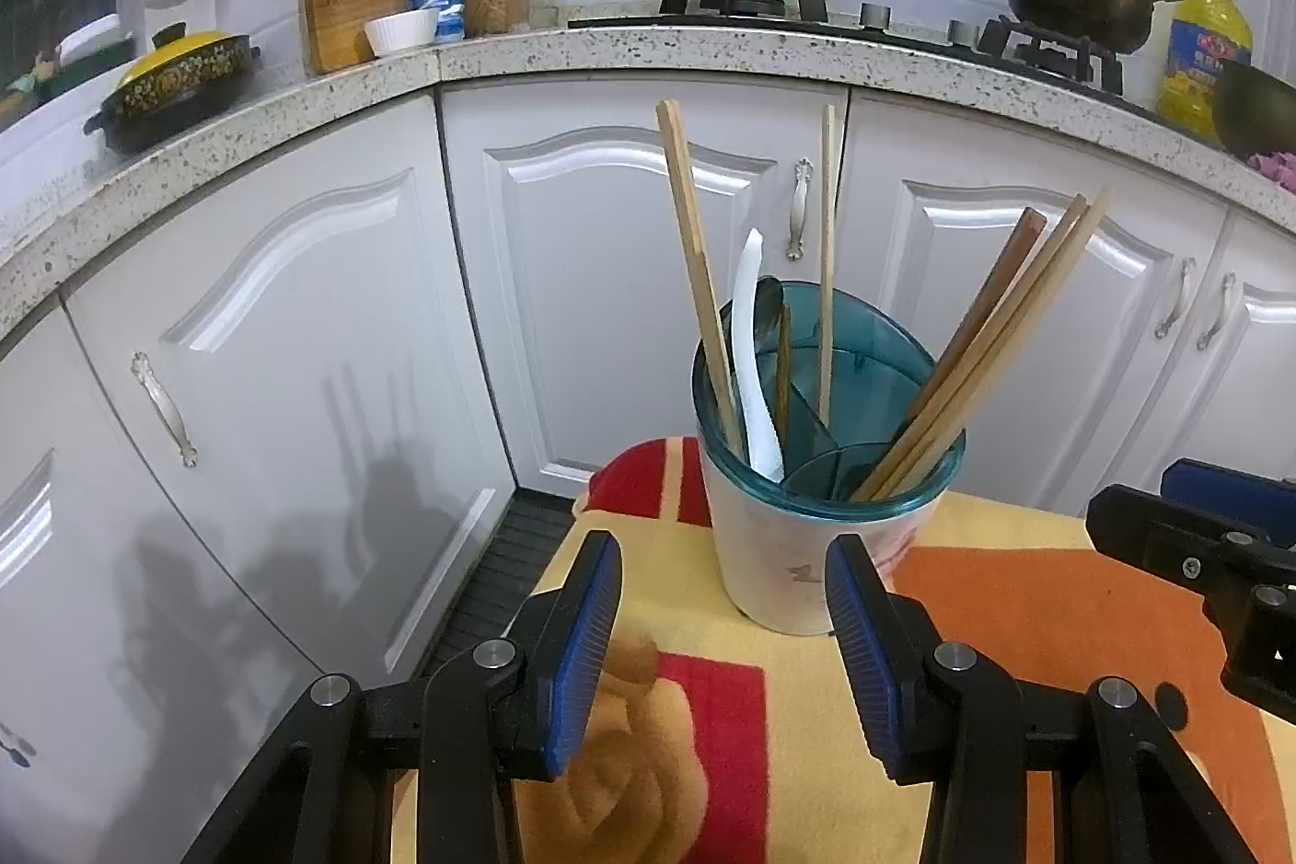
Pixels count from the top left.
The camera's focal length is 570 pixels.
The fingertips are 0.158 meters off the table.
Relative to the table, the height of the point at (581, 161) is 0.118 meters.
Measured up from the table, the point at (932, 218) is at 0.095 meters.
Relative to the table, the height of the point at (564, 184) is 0.091 meters.
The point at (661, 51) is 0.238 meters above the table.
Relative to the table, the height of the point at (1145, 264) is 0.106 meters.
